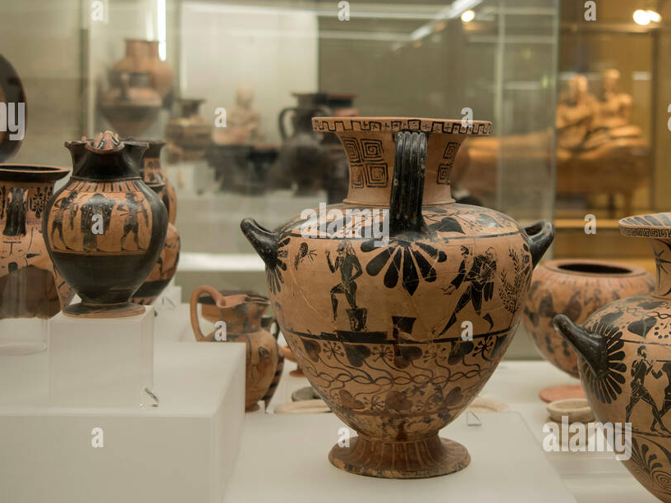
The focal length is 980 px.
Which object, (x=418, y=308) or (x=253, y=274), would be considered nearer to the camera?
(x=418, y=308)

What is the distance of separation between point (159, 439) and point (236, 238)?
2.14 metres

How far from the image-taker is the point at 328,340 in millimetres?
1919

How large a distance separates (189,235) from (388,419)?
2.13 metres

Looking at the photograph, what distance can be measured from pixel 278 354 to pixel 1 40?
1927 millimetres

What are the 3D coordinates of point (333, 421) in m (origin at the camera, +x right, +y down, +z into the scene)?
(0.00, 0.43, 2.50)

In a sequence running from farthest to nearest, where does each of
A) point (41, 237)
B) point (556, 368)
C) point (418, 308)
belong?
point (556, 368), point (41, 237), point (418, 308)

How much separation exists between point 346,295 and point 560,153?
2.61 meters

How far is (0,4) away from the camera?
3806mm

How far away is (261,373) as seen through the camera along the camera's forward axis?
8.66ft

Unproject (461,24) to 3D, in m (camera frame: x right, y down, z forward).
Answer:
(0.52, -0.94, 4.05)

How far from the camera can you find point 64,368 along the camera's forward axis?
1979 millimetres

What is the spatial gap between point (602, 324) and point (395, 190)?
534 mm

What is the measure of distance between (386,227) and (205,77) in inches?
91.6

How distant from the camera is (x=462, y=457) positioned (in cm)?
215

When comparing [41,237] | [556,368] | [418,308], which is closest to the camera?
[418,308]

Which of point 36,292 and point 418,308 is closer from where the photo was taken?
point 418,308

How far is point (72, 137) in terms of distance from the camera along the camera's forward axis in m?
4.00

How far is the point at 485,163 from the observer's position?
4132 millimetres

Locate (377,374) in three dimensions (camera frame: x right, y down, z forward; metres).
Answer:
(0.08, 0.24, 1.91)

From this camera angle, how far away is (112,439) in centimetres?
192

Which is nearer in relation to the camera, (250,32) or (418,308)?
(418,308)

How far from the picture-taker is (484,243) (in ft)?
6.20
